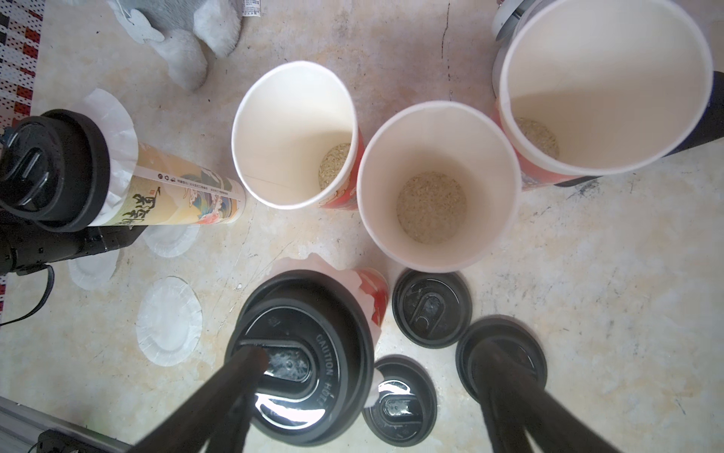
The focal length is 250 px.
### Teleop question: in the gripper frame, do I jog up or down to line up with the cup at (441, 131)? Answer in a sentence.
In the gripper frame, the vertical direction toward the cup at (441, 131) is up.

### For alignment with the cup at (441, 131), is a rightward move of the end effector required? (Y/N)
Y

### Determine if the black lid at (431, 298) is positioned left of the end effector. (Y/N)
N

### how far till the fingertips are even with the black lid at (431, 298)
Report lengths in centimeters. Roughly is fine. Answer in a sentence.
In the pointing direction, the distance still to close between the jaws and the black lid at (431, 298) is 16cm.

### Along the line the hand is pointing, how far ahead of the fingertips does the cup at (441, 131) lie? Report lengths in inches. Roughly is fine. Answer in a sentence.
For the fingertips to be even with the cup at (441, 131), the arm must advance 4in.

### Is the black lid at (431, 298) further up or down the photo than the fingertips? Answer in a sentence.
The black lid at (431, 298) is further up in the photo.

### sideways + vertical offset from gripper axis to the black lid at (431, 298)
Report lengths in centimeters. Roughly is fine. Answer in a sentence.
To center the black lid at (431, 298) on the tool axis, the gripper moves 7cm right and 11cm down.

